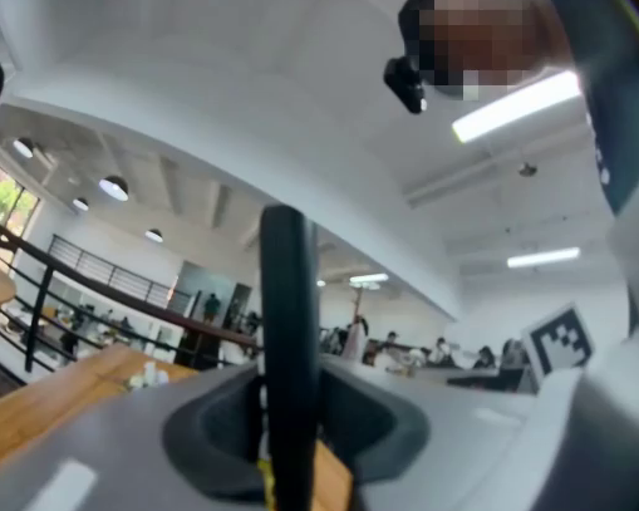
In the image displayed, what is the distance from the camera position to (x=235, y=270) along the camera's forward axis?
21.152 ft

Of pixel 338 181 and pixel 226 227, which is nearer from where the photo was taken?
pixel 338 181

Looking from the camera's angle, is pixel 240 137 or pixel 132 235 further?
pixel 132 235

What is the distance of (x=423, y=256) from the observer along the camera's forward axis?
9.879 ft

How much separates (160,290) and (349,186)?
6266 millimetres

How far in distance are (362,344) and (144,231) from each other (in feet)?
22.424

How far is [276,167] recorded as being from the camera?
164.2 cm

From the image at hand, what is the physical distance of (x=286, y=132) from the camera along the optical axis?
1.806 m

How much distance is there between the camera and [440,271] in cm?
335.4

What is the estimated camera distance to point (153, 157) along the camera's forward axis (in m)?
2.914

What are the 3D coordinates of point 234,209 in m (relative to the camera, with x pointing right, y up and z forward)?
(-2.352, 1.338, 4.891)

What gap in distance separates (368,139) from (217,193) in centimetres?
350.1

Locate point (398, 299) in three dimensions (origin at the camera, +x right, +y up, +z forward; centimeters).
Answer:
(234.0, -125.8, 537.5)

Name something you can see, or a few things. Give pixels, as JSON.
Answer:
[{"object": "remote control", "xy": [285, 323]}]

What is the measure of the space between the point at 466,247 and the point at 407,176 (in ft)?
6.792

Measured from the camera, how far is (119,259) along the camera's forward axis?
154.14 inches

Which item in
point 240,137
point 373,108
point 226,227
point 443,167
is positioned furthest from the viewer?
point 226,227

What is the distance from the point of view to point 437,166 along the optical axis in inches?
96.08
